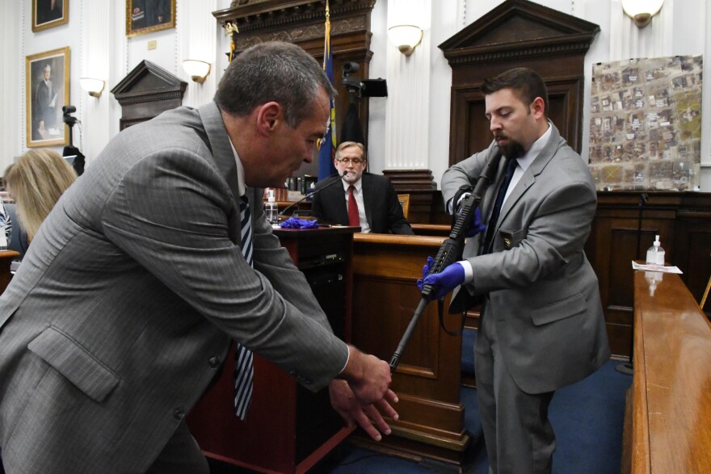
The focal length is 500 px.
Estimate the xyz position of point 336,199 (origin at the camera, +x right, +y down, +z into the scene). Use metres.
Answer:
(-0.13, -0.27, 3.56)

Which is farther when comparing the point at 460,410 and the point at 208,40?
the point at 208,40

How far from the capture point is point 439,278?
1534 millimetres

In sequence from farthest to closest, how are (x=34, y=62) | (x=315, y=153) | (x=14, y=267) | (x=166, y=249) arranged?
(x=34, y=62) > (x=315, y=153) > (x=14, y=267) > (x=166, y=249)

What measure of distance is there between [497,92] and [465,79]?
361 centimetres

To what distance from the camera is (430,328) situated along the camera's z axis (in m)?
2.35

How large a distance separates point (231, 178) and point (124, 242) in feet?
0.81

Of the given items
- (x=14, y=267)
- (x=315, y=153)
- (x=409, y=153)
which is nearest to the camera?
(x=14, y=267)

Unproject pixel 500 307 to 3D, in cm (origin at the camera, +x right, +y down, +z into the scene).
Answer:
(49, 24, 168)

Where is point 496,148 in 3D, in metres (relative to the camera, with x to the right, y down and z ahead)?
(0.54, -0.34, 1.91)

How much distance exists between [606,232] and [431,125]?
2056 millimetres

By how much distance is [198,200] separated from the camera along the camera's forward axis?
0.90 metres

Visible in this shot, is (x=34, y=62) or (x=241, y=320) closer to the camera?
(x=241, y=320)

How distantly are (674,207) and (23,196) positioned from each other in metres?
4.31

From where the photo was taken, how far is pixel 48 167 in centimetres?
220

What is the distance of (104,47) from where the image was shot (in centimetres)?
752

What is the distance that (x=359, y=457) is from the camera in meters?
2.32

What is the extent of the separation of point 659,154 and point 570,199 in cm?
313

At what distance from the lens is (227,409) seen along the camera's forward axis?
2029 mm

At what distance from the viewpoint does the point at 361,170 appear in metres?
3.60

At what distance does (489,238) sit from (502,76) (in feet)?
1.83

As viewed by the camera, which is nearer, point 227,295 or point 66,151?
point 227,295

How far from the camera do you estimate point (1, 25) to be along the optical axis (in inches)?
343
